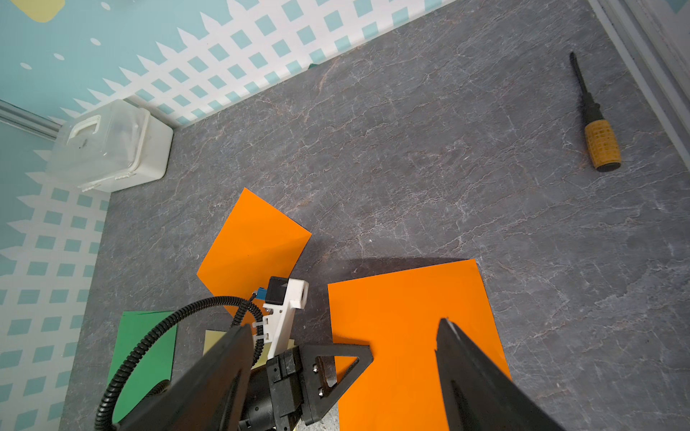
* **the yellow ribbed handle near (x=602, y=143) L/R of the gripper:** right
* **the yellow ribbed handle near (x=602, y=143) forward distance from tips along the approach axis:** 214 mm
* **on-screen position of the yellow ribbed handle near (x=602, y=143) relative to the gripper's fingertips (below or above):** above
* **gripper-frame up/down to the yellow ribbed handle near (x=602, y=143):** 28 mm up
